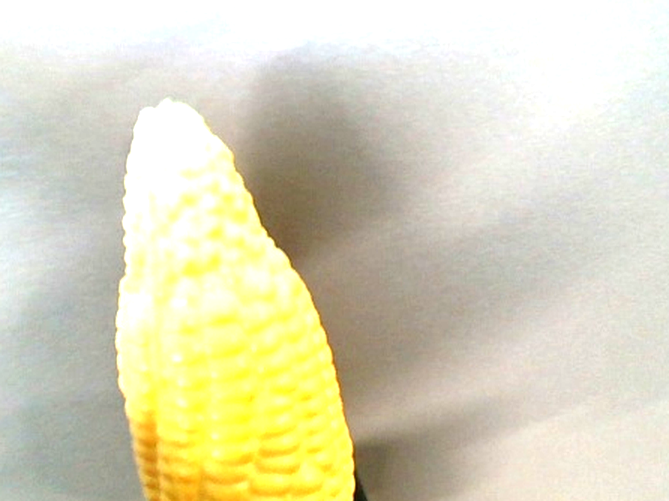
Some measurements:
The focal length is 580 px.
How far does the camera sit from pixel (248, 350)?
approximately 10.1 cm
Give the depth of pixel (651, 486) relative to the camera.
approximately 17.2 cm
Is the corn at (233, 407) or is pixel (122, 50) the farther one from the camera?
pixel (122, 50)
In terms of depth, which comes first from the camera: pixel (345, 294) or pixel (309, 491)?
pixel (309, 491)
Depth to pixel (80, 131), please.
approximately 12.6 cm
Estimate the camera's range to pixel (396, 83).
approximately 12.9 cm
